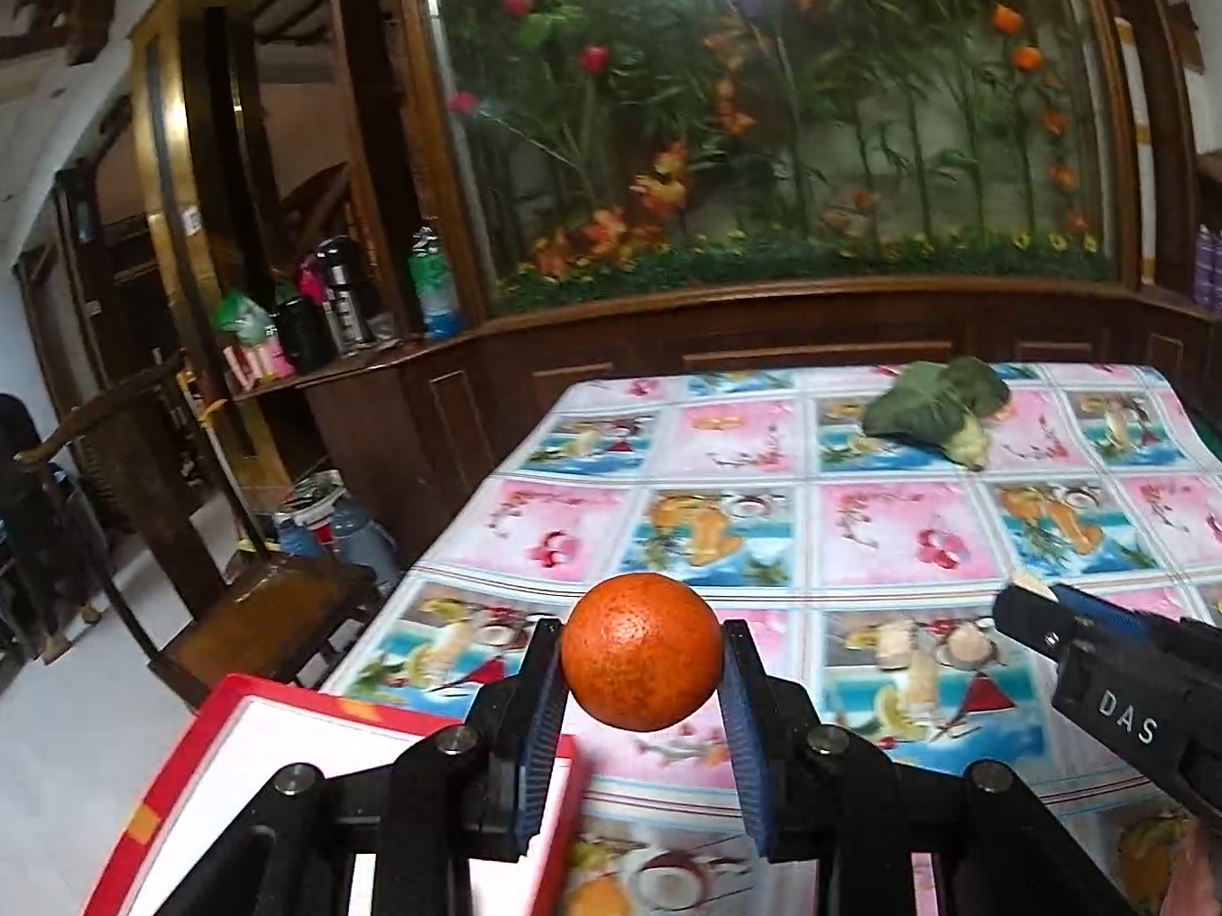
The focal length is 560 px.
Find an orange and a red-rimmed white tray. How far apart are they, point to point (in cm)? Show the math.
Orange: at (640, 638), depth ≈ 10.1 cm
Red-rimmed white tray: at (254, 728), depth ≈ 28.2 cm
Difference across the image ≈ 29.2 cm
Depth difference = 28.2 - 10.1 = 18.1 cm
Straight-line distance = √(difference across the image² + depth difference²) = √(29.2² + 18.1²) = 34.4 cm
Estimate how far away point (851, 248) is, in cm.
120.3
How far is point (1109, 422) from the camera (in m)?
0.430
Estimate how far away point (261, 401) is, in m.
1.699
